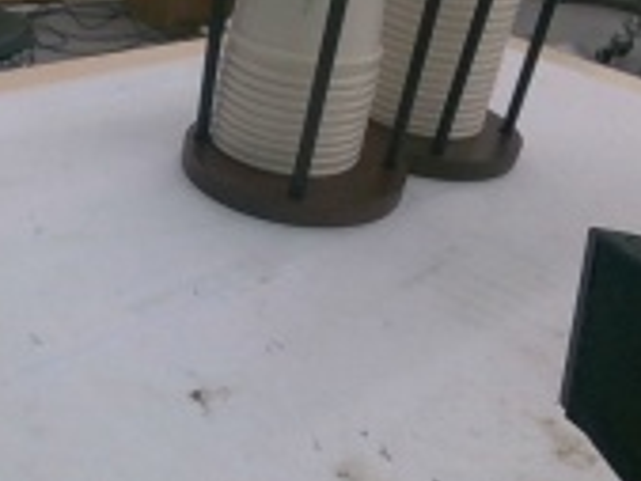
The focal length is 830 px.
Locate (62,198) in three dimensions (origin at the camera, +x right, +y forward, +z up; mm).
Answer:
(-111, 344, 18)

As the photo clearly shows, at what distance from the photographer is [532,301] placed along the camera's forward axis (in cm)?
34.6

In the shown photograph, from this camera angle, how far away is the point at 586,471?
262 millimetres

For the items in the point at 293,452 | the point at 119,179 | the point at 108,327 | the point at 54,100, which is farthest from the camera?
the point at 54,100

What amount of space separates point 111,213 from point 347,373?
126 mm

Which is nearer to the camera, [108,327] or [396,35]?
[108,327]

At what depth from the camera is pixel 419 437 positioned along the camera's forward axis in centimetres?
25.9

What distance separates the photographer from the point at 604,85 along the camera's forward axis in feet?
2.125

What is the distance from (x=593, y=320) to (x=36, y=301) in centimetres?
21.4

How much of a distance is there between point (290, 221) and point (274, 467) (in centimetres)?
14.6

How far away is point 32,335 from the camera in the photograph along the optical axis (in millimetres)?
259

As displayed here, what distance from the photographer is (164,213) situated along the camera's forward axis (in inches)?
13.70

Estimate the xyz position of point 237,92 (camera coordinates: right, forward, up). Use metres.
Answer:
(-0.038, 0.368, 0.066)

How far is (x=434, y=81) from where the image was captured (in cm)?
42.7

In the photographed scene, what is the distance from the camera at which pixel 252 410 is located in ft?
0.826

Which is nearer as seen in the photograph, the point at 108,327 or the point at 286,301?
the point at 108,327

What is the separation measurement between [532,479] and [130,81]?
32.8 cm

